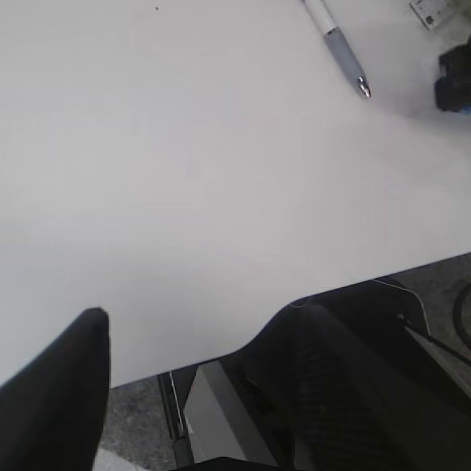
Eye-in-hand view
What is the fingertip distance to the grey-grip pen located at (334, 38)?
305 mm in a straight line.
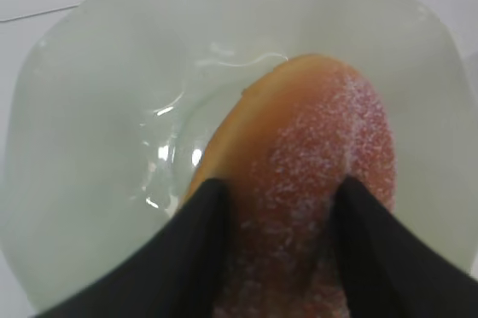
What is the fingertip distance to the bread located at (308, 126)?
28 mm in a straight line.
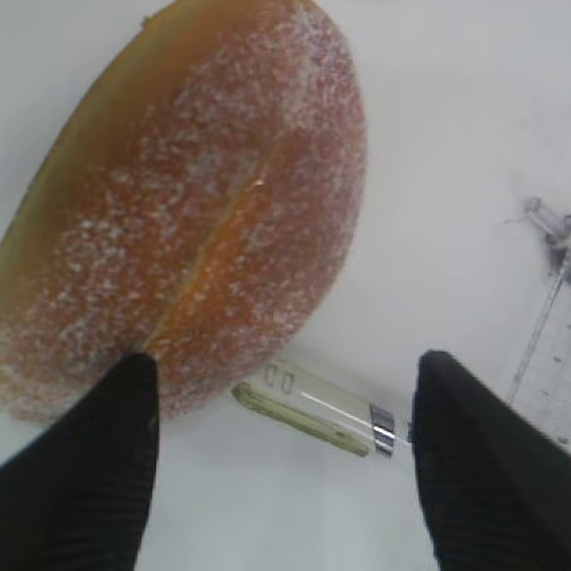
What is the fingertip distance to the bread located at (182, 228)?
37 mm in a straight line.
